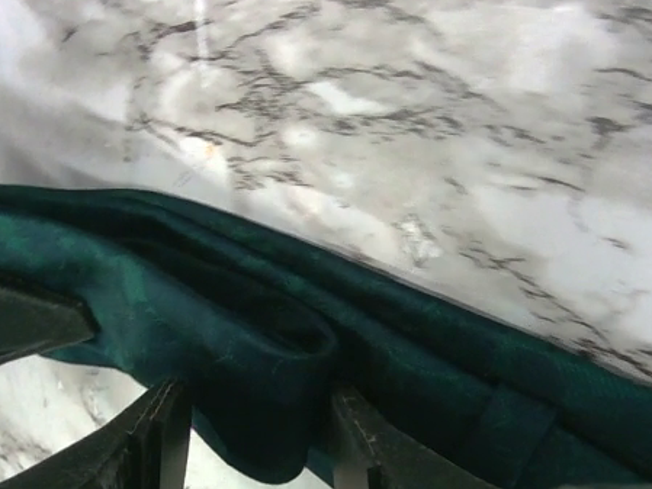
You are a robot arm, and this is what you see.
So if I just push forward from here, do I pass within 4 cm of the fabric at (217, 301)? Yes or no? -> yes
How far must the jaws travel forward to reach the level of the fabric? Answer in centimeters. -> 2.1 cm
